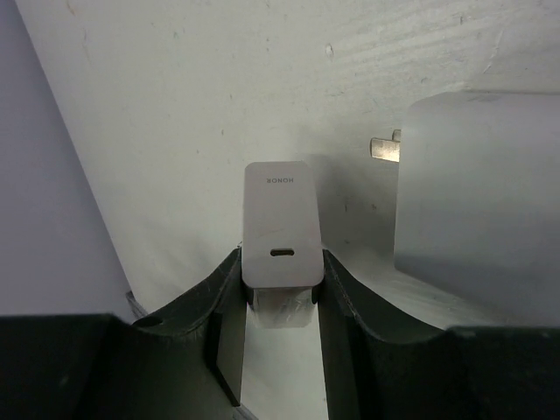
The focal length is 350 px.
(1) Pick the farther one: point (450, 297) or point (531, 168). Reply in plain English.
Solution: Of point (450, 297) and point (531, 168), the more distant from the viewpoint is point (450, 297).
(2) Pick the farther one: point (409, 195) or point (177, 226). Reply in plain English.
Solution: Of point (409, 195) and point (177, 226), the more distant from the viewpoint is point (177, 226).
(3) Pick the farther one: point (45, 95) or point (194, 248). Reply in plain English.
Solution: Of point (45, 95) and point (194, 248), the more distant from the viewpoint is point (45, 95).
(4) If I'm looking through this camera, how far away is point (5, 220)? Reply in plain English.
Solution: Point (5, 220) has a depth from the camera of 23.6 inches.
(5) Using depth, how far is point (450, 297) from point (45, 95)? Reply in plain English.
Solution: The straight-line distance between point (450, 297) and point (45, 95) is 29.0 inches.
